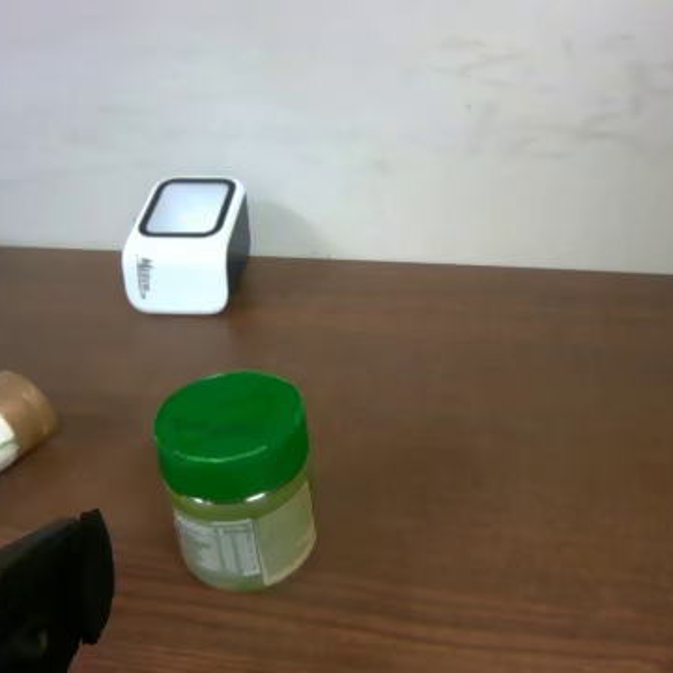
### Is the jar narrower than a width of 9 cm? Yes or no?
yes

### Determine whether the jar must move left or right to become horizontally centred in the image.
right

